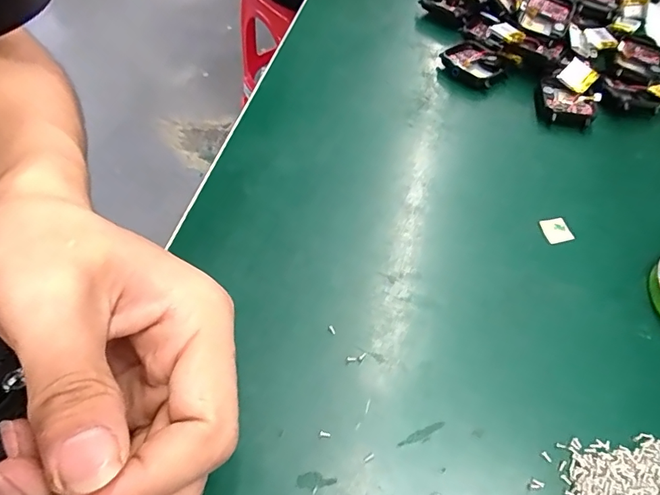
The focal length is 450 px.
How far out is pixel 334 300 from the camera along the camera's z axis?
220 mm

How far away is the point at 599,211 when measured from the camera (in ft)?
0.835

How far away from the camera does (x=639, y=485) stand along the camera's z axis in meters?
0.169

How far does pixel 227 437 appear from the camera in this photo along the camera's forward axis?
127 mm

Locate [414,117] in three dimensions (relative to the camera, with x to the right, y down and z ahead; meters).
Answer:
(0.057, -0.087, 0.301)

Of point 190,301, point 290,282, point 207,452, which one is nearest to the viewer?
point 207,452

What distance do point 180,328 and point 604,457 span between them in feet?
0.561

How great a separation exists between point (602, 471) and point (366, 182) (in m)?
0.183

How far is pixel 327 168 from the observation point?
0.275m

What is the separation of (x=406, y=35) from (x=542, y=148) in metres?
0.155

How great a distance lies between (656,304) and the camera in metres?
0.219

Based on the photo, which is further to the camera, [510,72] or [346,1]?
[346,1]

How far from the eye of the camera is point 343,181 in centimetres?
26.9

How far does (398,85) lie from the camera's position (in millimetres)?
323

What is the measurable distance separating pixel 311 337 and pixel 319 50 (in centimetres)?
24.6

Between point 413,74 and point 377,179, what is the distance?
0.370 ft

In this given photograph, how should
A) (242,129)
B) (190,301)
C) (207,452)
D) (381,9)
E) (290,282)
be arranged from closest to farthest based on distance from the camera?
(207,452) < (190,301) < (290,282) < (242,129) < (381,9)

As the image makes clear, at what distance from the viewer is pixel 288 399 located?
0.192m

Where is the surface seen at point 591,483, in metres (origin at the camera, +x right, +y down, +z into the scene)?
(0.102, 0.092, 0.170)

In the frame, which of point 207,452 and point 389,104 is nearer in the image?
point 207,452

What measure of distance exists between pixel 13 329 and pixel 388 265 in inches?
6.18

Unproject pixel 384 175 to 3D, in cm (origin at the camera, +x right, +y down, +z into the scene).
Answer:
(3.3, -4.4, 27.3)
